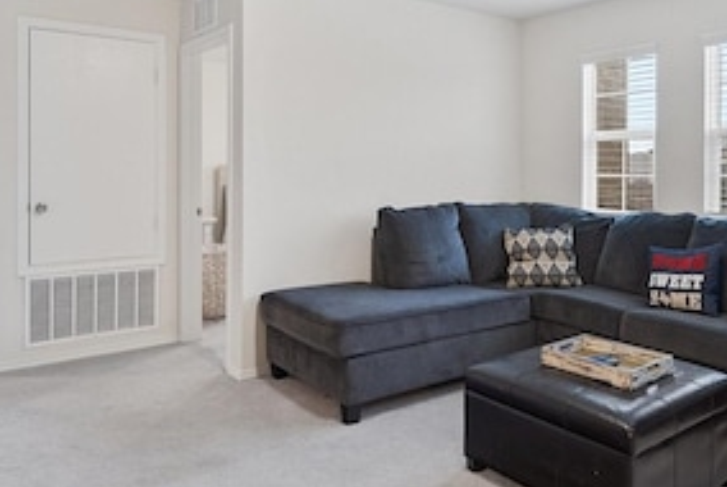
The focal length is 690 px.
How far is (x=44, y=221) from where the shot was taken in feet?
15.1

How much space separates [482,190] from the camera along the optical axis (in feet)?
18.0

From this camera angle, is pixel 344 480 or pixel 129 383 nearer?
pixel 344 480

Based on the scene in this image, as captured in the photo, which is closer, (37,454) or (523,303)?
(37,454)

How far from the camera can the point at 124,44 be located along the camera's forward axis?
4.78m

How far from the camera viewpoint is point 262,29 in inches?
164

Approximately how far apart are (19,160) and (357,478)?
9.95 ft

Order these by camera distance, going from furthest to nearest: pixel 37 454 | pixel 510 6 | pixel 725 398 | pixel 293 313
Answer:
pixel 510 6 > pixel 293 313 > pixel 37 454 > pixel 725 398

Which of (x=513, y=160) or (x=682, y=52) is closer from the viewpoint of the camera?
(x=682, y=52)

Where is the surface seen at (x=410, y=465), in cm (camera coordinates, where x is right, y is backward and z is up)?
(22, -309, -94)

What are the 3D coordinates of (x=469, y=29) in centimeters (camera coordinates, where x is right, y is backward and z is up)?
(86, -527, 171)

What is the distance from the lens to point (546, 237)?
15.1 ft

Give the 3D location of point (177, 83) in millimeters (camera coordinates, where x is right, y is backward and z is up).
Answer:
(-1339, -5040, 1194)

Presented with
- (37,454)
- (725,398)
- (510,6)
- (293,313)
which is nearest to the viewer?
(725,398)

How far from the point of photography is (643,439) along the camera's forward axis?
7.64 feet

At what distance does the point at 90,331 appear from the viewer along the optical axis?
4856 mm

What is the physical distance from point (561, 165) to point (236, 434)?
331cm

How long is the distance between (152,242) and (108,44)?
1400 millimetres

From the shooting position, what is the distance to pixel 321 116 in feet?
14.7

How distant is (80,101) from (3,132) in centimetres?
50

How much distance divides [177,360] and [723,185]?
374 centimetres

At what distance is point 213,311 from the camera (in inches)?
235

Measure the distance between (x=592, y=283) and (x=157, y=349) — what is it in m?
3.02
